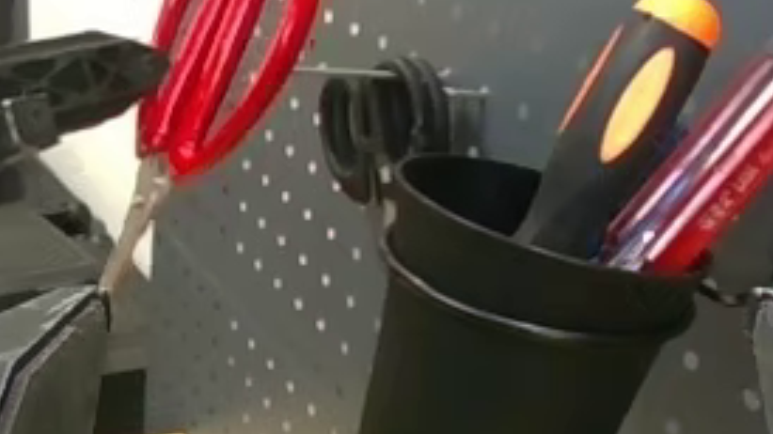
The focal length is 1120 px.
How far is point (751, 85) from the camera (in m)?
0.271
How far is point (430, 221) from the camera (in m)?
0.264
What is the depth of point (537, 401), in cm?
26.4
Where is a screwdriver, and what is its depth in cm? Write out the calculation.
Pixel: (641, 80)
Edges: (573, 98), (666, 145)
Size in pixels = √((666 - 573)² + (145 - 98)²) = 104 px
Real size ≈ 2.6 cm
Depth = focal length · real size / size in pixels = 1120 · 2.6 / 104 = 28.0 cm
